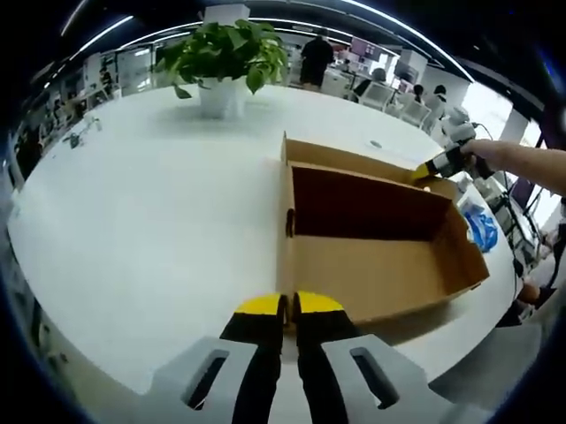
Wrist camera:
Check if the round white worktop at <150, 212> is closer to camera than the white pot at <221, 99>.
Yes
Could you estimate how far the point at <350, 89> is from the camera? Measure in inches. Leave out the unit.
95.7
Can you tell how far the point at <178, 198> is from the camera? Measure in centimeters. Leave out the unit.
25.2
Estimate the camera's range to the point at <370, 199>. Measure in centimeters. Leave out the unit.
21.9
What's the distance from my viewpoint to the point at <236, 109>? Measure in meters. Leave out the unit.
0.474
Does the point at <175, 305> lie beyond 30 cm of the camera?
No
